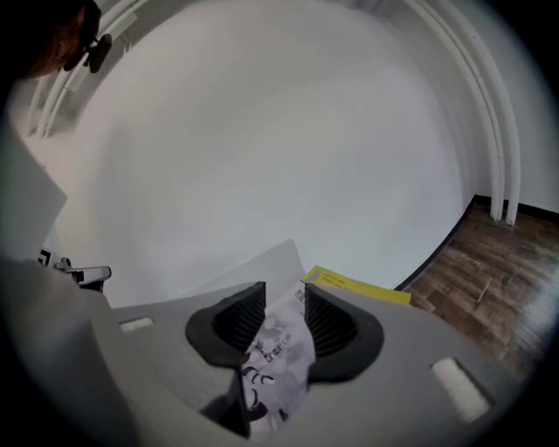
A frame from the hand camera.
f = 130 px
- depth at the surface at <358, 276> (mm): 556
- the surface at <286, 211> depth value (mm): 475
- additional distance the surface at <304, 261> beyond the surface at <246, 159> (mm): 95
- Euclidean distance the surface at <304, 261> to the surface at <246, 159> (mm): 448
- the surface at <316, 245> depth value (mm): 510
